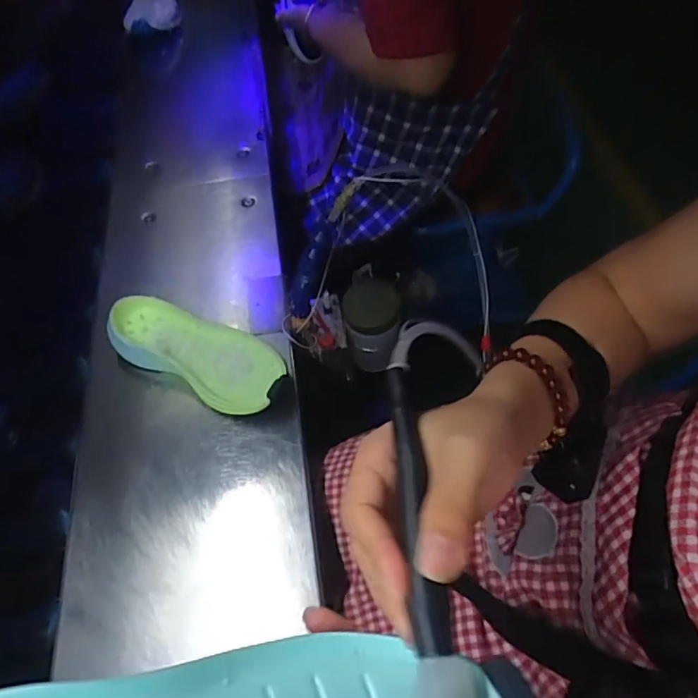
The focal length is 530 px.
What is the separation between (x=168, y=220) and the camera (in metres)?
0.740

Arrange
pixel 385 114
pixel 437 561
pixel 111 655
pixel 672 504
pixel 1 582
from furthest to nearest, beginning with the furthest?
pixel 385 114 > pixel 1 582 > pixel 111 655 > pixel 672 504 > pixel 437 561

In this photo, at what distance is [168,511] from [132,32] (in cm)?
91.8

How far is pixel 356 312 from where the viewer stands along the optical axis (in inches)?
26.29

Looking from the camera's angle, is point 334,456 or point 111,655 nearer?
point 111,655

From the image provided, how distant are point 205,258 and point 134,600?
0.420m

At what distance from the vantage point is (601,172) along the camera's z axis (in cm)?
106.5

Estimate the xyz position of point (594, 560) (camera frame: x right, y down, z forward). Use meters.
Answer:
(0.165, 0.143, 0.355)

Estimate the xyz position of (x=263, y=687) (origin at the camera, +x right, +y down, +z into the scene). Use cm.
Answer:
(-3.2, 12.7, 19.8)

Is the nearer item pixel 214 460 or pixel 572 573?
pixel 572 573

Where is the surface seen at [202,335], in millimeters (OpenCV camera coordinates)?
(-166, -15, 599)

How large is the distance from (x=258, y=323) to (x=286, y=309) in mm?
43

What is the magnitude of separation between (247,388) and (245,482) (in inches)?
3.80

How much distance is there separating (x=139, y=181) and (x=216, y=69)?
0.342 m

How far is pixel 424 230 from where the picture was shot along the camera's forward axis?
3.372ft

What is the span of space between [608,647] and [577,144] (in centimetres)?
82.9

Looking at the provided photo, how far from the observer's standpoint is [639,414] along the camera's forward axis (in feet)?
1.343

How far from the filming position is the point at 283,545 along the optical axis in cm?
49.3

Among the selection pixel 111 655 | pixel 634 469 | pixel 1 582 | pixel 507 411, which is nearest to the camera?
pixel 507 411

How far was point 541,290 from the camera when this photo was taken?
4.101 ft

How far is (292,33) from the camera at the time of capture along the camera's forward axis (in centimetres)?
83.7

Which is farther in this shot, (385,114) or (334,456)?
(385,114)

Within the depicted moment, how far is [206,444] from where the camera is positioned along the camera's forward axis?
1.854 ft
